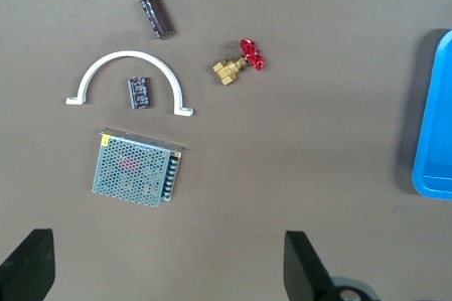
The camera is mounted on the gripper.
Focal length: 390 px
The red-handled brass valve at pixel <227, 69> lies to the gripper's right.
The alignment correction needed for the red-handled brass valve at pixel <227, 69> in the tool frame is 2.4 inches to the right and 3.0 inches up.
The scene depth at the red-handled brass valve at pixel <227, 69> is 23.2 inches.
